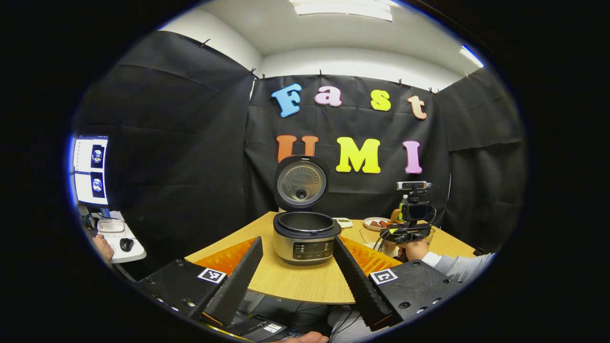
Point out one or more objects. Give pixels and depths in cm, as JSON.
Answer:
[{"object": "open rice cooker", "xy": [306, 236], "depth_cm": 38.7}]

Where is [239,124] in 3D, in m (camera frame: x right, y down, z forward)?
(-0.489, -0.422, 1.049)

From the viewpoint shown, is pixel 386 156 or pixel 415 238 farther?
pixel 386 156

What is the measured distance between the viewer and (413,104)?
0.95 meters

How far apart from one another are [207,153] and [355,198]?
1060 millimetres

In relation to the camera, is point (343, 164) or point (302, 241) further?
point (343, 164)

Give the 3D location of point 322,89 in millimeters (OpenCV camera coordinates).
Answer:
(169, -805, 1114)

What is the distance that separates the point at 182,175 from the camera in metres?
0.67

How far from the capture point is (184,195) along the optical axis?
68.2cm

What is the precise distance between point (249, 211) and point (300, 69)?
1591 mm

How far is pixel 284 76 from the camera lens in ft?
3.86

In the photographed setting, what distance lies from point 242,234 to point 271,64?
188.0 centimetres

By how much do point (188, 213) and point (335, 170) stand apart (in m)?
1.04

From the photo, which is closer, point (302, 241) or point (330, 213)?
point (302, 241)

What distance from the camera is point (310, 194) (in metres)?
0.57

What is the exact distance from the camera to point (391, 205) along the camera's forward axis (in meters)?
0.96

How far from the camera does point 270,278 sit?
31.9 centimetres

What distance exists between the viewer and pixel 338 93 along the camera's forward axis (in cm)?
109.5
